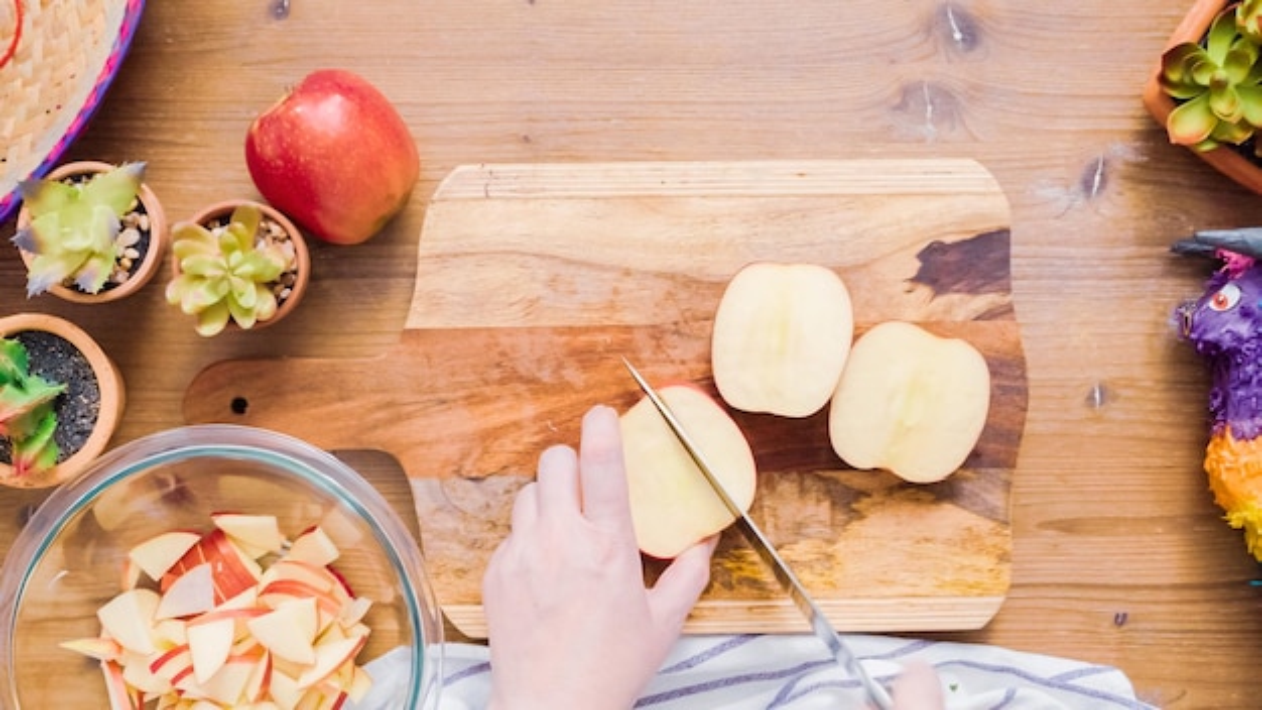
The camera sees the wooden cutting board at a depth of 938 millimeters.
To grasp the whole red apple at <333, 156>, the gripper must open about 81 millimeters.
Seen from the camera, the small succulent plant at <228, 271> lies at a depth of 883 millimeters.
The estimated length of the wooden cutting board is 430 millimeters.
The real width of the terracotta pot at <148, 257> is roughly 73 millimeters.
The real width of the potted succulent with soil at <89, 232> is roughly 72 millimeters.
The small succulent plant at <228, 271> has a width of 60 millimeters.
